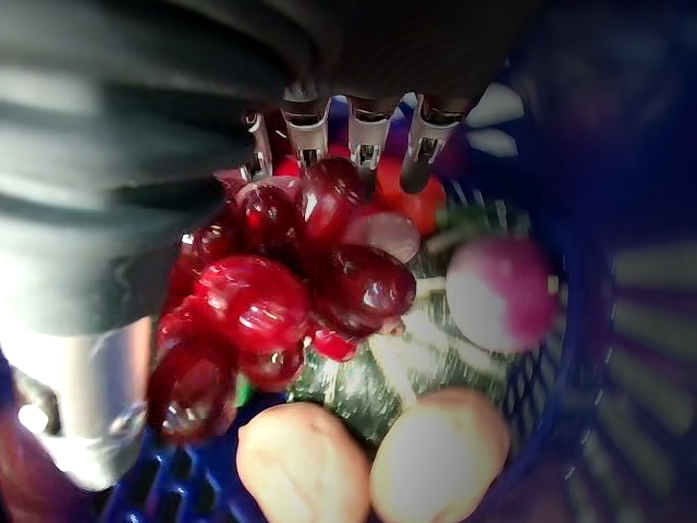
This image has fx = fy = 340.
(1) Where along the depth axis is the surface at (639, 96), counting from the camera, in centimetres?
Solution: The surface at (639, 96) lies at roughly 8.7 centimetres from the camera.
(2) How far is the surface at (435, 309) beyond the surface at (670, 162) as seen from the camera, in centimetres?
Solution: The distance from the camera to the surface at (435, 309) exceeds that to the surface at (670, 162) by 15.9 centimetres.
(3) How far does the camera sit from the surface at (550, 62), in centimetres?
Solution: The z-distance from the camera to the surface at (550, 62) is 9.9 centimetres.
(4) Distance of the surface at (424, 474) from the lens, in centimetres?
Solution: Seen from the camera, the surface at (424, 474) lies at a depth of 19.2 centimetres.
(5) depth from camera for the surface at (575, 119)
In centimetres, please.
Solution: The surface at (575, 119) is at a depth of 10.6 centimetres.
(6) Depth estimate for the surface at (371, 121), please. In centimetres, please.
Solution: In this image, the depth of the surface at (371, 121) is roughly 12.9 centimetres.
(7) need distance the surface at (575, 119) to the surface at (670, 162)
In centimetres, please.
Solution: The straight-line distance between the surface at (575, 119) and the surface at (670, 162) is 2.9 centimetres.
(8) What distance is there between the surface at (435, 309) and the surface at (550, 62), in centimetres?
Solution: A string stretched from the surface at (435, 309) to the surface at (550, 62) would measure 17.0 centimetres.
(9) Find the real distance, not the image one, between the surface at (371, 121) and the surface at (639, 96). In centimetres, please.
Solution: In the real scene, the surface at (371, 121) and the surface at (639, 96) are separated by 7.7 centimetres, point to point.
